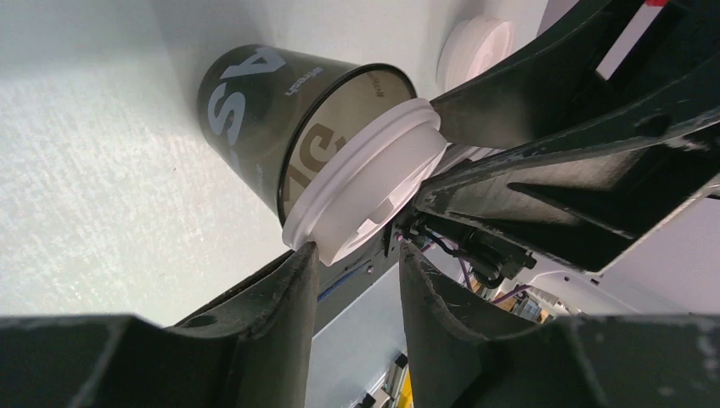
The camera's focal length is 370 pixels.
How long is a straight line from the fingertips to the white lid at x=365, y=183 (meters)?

About 0.03 meters straight-line.

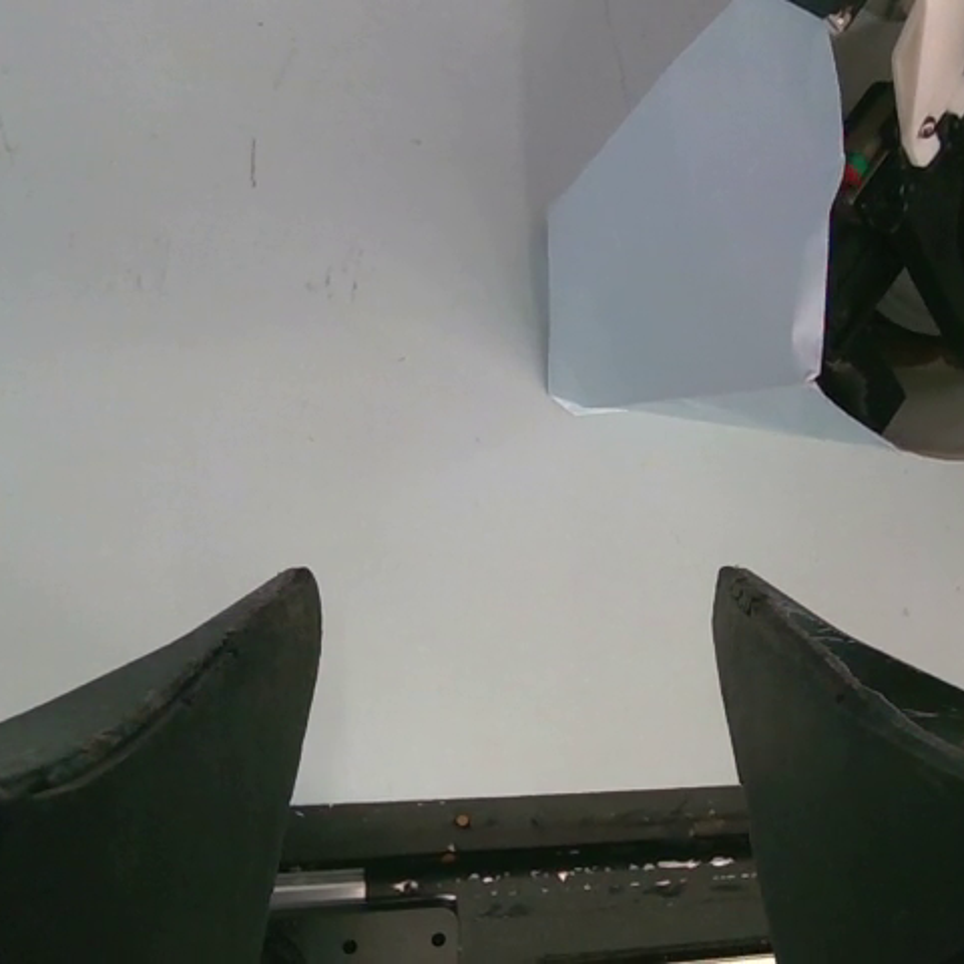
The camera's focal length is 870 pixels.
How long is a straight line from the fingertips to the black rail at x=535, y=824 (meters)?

About 0.31 meters straight-line.

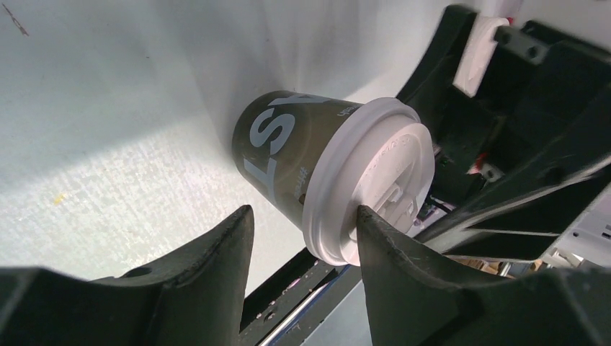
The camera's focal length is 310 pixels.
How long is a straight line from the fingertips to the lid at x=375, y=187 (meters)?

About 0.04 meters straight-line.

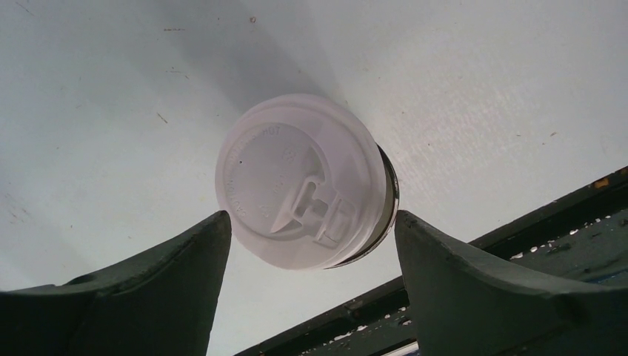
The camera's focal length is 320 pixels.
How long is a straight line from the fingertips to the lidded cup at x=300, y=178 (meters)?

About 0.02 meters straight-line.

